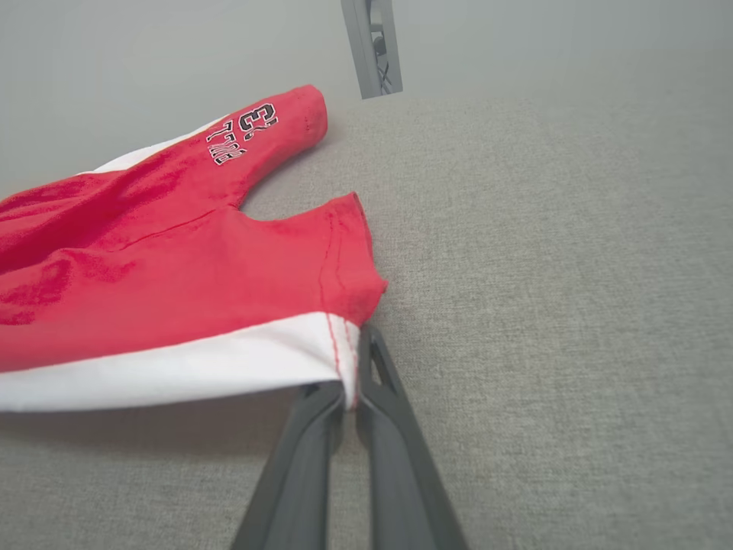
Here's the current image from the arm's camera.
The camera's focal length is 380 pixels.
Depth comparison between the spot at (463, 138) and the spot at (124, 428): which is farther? spot at (463, 138)
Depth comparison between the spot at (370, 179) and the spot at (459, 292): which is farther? spot at (370, 179)
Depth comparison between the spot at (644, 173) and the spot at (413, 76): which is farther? spot at (413, 76)
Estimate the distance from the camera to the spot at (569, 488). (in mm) 114
